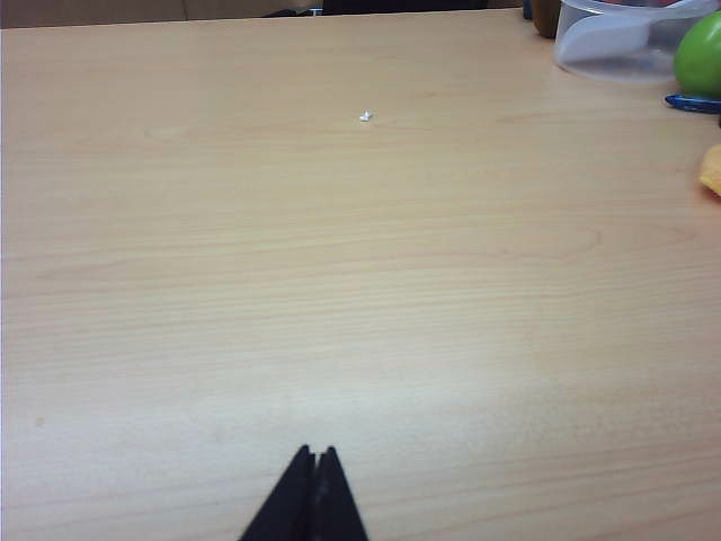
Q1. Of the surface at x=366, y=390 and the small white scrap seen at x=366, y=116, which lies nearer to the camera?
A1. It's the surface at x=366, y=390.

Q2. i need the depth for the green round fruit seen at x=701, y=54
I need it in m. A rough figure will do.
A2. It's about 0.50 m away.

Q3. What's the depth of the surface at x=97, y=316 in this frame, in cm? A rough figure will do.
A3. 29 cm or so.

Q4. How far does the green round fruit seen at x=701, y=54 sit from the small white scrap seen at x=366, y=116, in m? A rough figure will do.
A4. 0.34 m

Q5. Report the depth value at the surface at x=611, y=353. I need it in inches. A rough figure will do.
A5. Roughly 10 in from the viewpoint.

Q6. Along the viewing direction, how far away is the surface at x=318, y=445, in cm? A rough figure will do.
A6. Maybe 22 cm.

